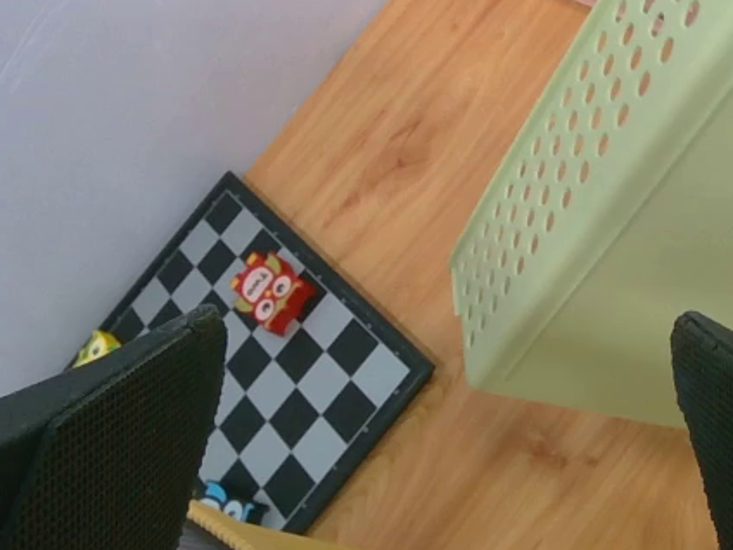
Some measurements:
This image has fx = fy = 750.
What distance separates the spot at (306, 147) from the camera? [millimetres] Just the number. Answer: 723
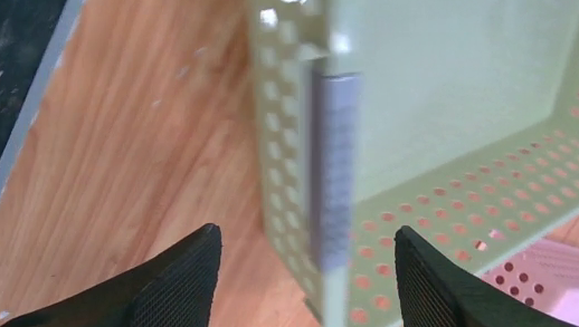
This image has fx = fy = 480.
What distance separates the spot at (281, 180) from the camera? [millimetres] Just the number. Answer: 213
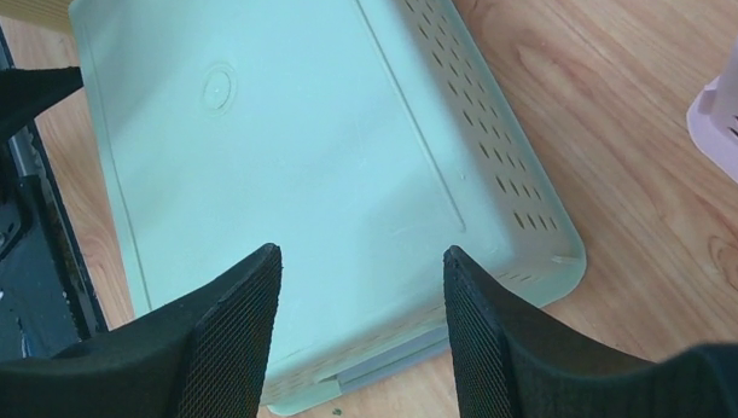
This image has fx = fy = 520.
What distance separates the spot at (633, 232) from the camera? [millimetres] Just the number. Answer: 224
